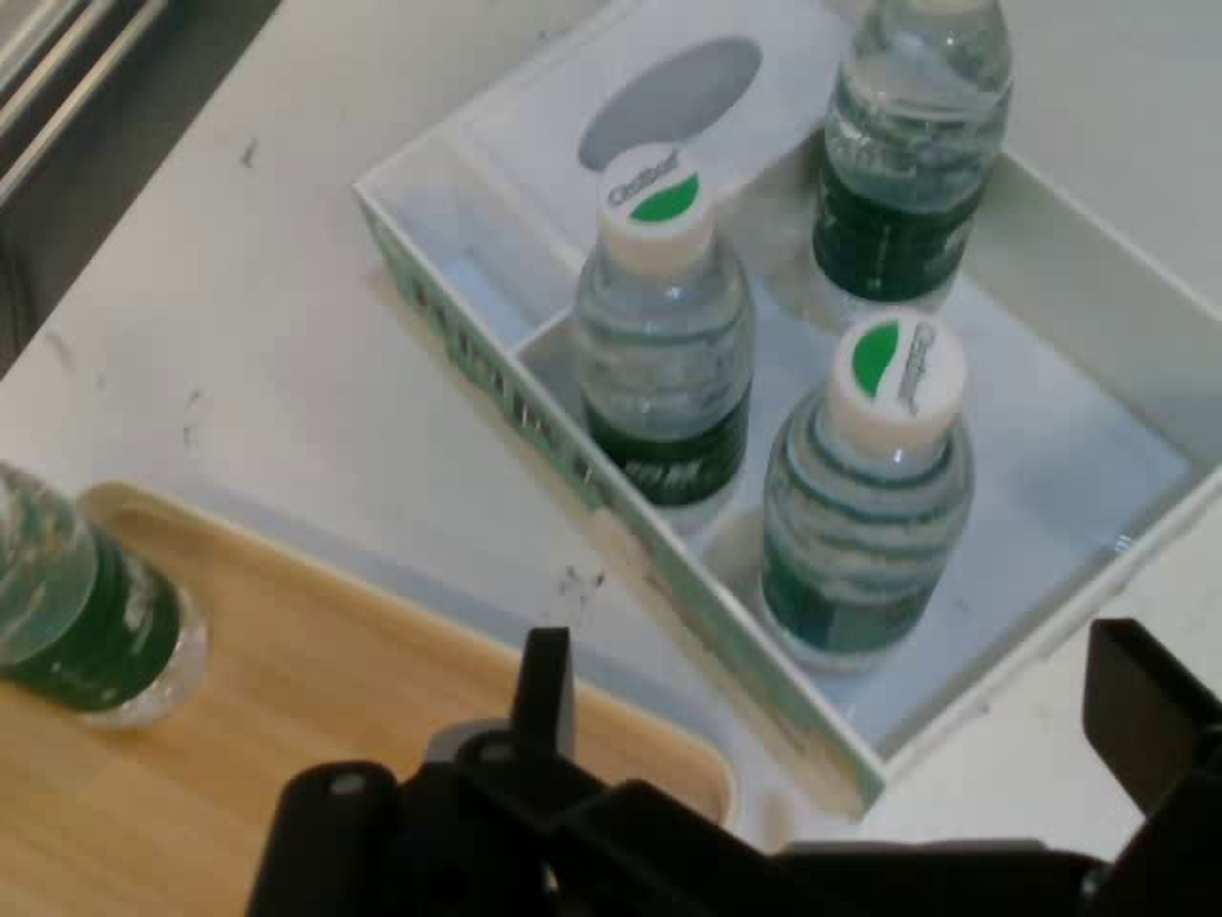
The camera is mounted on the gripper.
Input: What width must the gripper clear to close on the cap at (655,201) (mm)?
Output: 30 mm.
